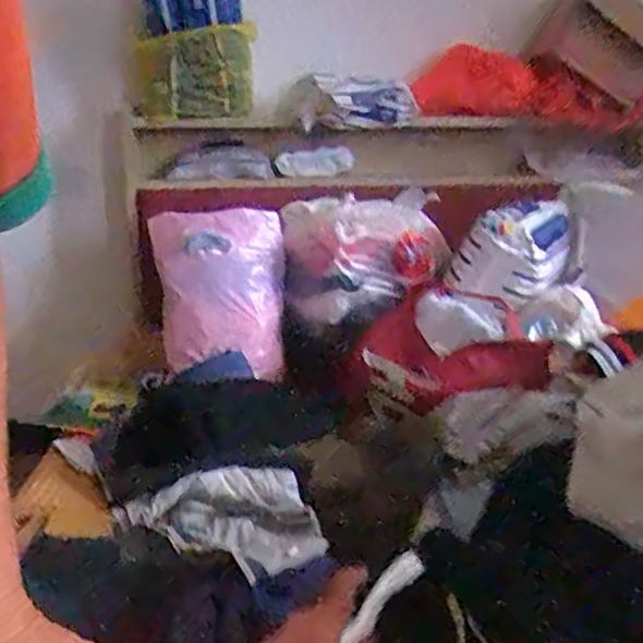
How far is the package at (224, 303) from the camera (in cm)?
109.9
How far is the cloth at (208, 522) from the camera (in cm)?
64.3
